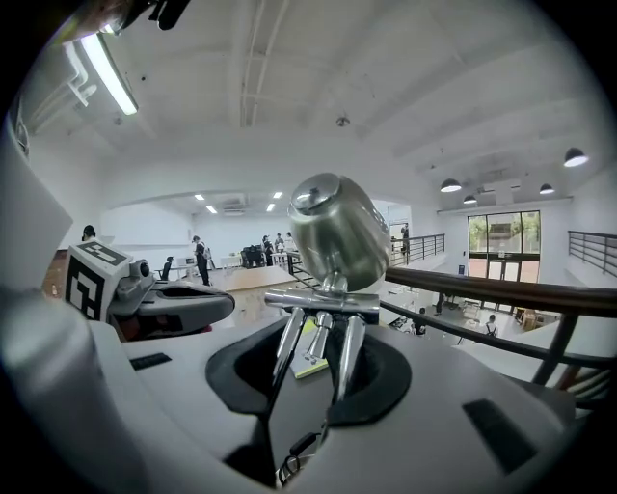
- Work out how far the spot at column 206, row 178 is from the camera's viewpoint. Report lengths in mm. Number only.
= 2111
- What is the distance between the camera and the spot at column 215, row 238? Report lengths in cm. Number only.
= 620.9
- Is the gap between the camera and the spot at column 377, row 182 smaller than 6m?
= yes
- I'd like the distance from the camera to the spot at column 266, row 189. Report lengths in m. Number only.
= 2.593
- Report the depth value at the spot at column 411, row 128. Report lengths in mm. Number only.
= 2506
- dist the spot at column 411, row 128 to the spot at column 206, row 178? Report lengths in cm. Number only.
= 455.5
